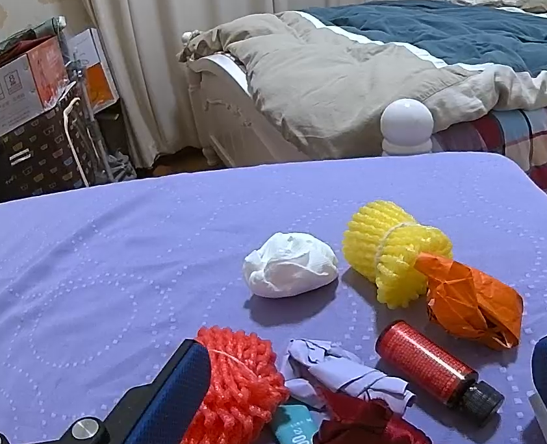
[request] which is nearer, the spot at pixel (316,374) or the trolley @ (36,153)
[reply] spot at pixel (316,374)
[request] If I drew a straight line from the orange bag @ (472,307) to the bed @ (495,70), how long would it be (meters)? Round it. Number only.
[reply] 0.43
[request] Work out how far the red bottle @ (436,369) is from the camera's viewpoint. Measure in meters. Round it. Number only.
[reply] 0.17
[request] What is the true 3D distance from the red bottle @ (436,369) to the trolley @ (36,153) (meters)? Round it. Number only.
[reply] 1.16
[request] What's the 3D distance the purple-covered table @ (40,291) to the white paper wad @ (290,272) (meters)? Round it. Number only.
[reply] 0.25
